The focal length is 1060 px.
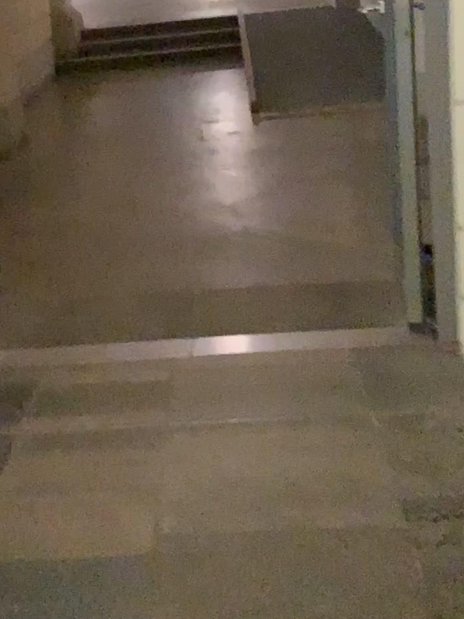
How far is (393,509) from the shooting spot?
2726 mm

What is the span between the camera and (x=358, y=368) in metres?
3.54

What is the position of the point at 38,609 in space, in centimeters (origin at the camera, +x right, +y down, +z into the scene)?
(-43, 66, 242)

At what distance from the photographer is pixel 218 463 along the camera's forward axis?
2.99 metres

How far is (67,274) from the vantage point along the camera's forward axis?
4.58 metres

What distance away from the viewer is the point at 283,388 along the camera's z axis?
3428 mm

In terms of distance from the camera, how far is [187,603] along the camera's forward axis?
2.41 m

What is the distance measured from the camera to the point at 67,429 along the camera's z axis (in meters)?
3.26

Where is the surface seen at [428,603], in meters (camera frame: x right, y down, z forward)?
(0.41, 0.62, 2.38)

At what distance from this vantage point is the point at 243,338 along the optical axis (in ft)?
12.6

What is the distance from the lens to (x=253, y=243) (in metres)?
4.77
